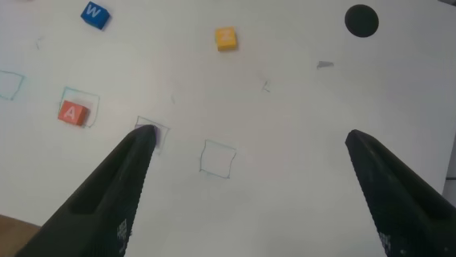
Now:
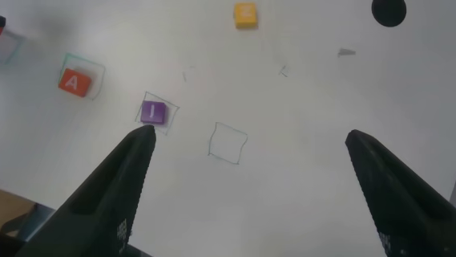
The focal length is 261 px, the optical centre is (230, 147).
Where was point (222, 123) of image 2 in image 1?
[211, 140]
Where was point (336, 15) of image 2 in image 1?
[312, 31]
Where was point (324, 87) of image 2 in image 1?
[307, 98]
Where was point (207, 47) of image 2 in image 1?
[192, 71]
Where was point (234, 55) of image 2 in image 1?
[218, 76]
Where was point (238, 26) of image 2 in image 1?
[220, 50]
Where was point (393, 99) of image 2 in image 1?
[375, 105]
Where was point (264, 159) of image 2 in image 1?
[253, 171]
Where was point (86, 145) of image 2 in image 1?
[85, 170]
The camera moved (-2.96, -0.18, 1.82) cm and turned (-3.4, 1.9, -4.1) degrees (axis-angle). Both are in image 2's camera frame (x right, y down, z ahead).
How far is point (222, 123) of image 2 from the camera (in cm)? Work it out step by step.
Match in image 1: (211, 140)
Lens distortion: small
With the camera's turn undone = (211, 140) rotated by (3.4, -1.9, 4.1) degrees = (203, 123)
Shift in x = 203 − 222 = -19 px
Pixels from centre = 203 − 230 = -27 px
Depth = (focal length × move right − pixels from centre × move ahead) ÷ shift = (261 × (-2.96) − (-27) × 1.82) ÷ (-19) = (-772.56 − (-49.14)) ÷ (-19) = -723.42 ÷ (-19) = 38.1 cm
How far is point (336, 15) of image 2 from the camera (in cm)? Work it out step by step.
Match in image 1: (312, 31)
Lens distortion: small
With the camera's turn undone = (312, 31) rotated by (3.4, -1.9, 4.1) degrees = (313, 19)
Shift in x = 313 − 336 = -23 px
Pixels from centre = 313 − 230 = 83 px
Depth = (focal length × move right − pixels from centre × move ahead) ÷ shift = (261 × (-2.96) − 83 × 1.82) ÷ (-23) = (-772.56 − 151.06) ÷ (-23) = -923.62 ÷ (-23) = 40.2 cm
